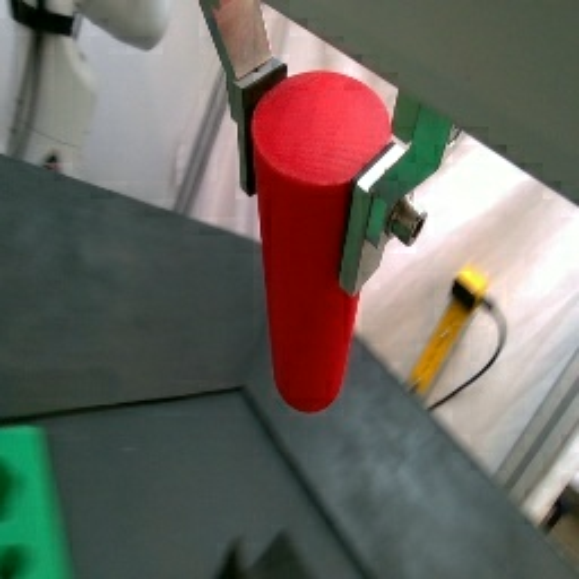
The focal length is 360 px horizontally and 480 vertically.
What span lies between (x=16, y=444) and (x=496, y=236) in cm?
69.9

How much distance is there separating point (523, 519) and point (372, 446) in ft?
0.680

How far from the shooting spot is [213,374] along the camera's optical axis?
564 mm

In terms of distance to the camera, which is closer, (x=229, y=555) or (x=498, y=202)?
(x=229, y=555)

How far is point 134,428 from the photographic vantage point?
43.5cm

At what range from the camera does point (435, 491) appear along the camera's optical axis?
500mm

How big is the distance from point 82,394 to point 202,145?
2.400 ft

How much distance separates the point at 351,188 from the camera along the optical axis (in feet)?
0.372

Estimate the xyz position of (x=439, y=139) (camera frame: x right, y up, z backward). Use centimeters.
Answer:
(3.9, 2.9, -8.8)

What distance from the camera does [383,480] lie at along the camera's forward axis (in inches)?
20.24

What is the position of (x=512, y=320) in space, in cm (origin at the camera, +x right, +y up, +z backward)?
(38.5, -3.5, -58.9)

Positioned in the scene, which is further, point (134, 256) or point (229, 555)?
point (134, 256)

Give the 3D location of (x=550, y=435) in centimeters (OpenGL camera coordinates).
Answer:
(39.1, -15.7, -51.1)

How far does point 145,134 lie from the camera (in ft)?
3.200

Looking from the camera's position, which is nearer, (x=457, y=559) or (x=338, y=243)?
(x=338, y=243)

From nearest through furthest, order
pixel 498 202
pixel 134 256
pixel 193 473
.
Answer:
pixel 193 473
pixel 134 256
pixel 498 202

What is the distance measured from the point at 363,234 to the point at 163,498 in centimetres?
36.6

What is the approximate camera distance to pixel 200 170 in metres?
1.027

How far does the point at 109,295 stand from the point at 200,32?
2.501ft

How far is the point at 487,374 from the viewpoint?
0.603 metres

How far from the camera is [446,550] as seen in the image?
464mm

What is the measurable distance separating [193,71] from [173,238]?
0.638 metres

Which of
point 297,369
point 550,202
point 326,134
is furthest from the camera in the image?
point 550,202
